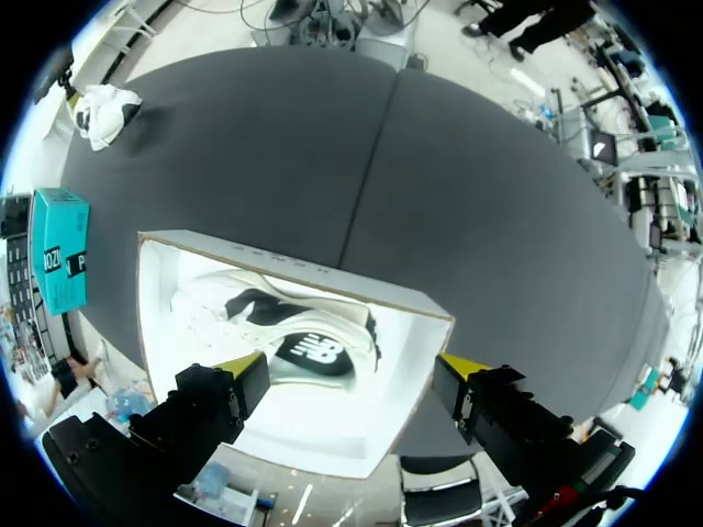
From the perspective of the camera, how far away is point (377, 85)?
10.34 inches

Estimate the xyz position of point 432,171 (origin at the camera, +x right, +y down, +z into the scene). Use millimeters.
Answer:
(108, -133, 283)

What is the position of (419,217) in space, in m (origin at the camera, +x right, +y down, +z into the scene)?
(0.087, -0.068, 0.292)

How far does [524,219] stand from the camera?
29.1 cm

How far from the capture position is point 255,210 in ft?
0.948

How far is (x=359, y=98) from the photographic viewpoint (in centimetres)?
26.6

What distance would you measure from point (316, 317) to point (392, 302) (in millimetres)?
78

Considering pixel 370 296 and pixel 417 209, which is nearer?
pixel 370 296

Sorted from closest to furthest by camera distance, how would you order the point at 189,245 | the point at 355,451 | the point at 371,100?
the point at 189,245, the point at 371,100, the point at 355,451

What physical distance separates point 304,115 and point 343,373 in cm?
34.4

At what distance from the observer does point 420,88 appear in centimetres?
26.3

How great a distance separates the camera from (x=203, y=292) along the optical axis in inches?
9.72

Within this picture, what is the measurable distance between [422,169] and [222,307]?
308 millimetres

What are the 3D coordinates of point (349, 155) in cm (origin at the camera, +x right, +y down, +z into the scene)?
(-0.4, -15.0, 28.0)

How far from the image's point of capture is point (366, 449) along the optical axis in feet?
1.009

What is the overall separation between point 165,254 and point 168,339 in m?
0.146

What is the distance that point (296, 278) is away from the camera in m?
0.206

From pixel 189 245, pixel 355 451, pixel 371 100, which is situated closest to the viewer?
pixel 189 245

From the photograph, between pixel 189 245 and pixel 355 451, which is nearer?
pixel 189 245

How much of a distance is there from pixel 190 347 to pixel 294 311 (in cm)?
17.3

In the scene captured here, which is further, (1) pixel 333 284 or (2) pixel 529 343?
(2) pixel 529 343

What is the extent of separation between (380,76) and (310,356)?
408 mm

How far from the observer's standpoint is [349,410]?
12.87 inches
